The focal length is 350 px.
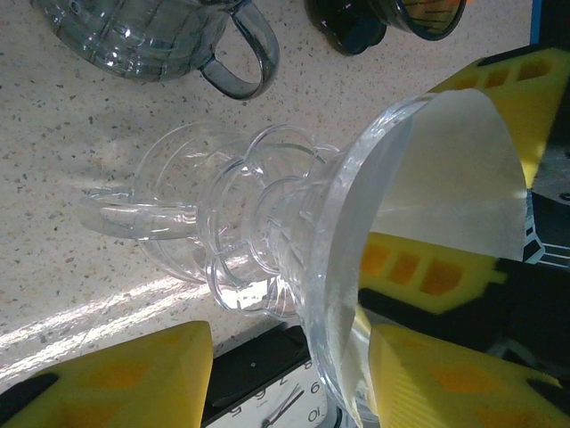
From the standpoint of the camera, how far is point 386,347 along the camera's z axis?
3.03 inches

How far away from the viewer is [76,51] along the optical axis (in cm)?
17.5

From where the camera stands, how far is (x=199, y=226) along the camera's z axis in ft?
0.814

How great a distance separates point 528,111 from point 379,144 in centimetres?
7.3

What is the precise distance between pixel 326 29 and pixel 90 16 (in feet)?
0.614

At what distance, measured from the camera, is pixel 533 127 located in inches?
4.88

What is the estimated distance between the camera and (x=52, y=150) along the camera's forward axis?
0.189m

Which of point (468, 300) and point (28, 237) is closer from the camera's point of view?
point (468, 300)

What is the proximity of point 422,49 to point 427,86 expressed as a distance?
0.131 feet

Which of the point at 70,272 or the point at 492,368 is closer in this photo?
the point at 492,368

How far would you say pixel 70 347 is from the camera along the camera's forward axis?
0.208 meters

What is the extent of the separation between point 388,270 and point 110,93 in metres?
0.189

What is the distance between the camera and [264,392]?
26.8 cm

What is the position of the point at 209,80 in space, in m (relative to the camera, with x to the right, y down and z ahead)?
(-0.046, -0.082, 0.213)

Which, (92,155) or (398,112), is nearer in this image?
(398,112)

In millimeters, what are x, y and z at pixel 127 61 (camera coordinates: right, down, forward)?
(-81, -79, 178)

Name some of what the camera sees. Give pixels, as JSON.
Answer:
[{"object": "clear dripper", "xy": [267, 232]}]

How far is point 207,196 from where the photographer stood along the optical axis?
24.9 centimetres
